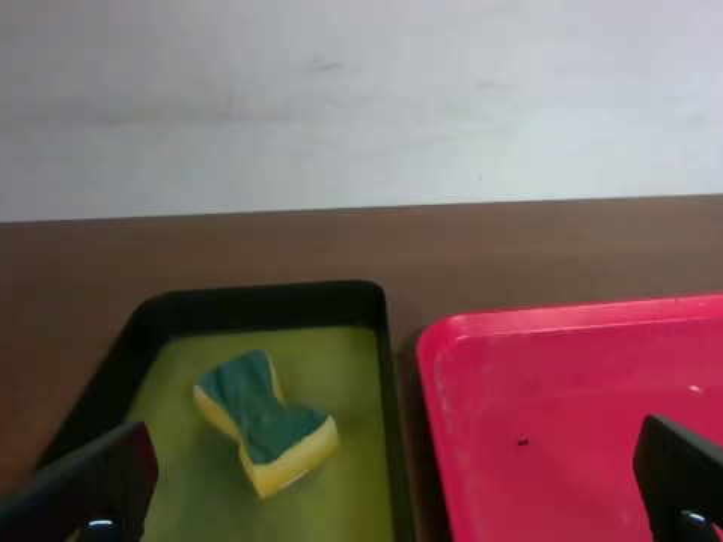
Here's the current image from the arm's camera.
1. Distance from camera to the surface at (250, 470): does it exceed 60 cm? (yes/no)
no
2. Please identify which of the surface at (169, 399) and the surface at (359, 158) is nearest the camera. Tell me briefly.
The surface at (169, 399), by the look of it.
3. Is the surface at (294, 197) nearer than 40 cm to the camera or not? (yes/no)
no
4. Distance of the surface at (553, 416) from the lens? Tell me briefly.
Estimated at 30.9 cm.
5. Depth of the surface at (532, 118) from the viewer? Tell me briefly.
The depth is 57.3 cm.
